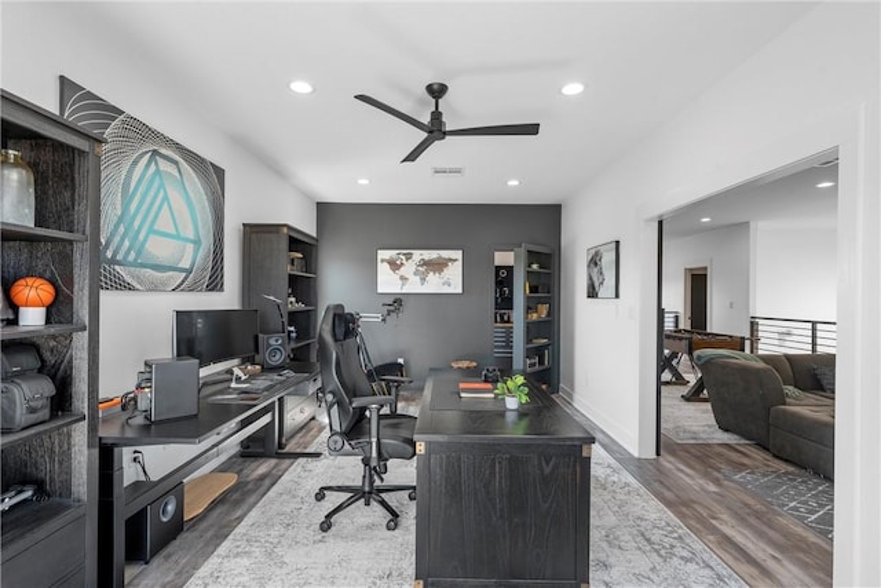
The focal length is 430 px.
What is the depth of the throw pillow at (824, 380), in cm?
413.7
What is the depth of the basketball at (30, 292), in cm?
156.5
